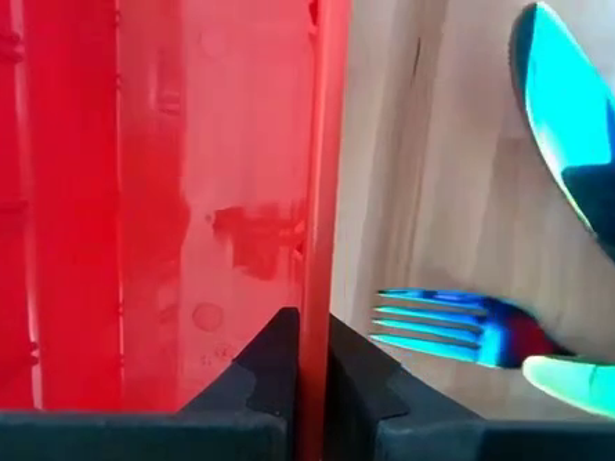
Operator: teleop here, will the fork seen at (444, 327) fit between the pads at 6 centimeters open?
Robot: yes
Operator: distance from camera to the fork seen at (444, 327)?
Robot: 162 millimeters
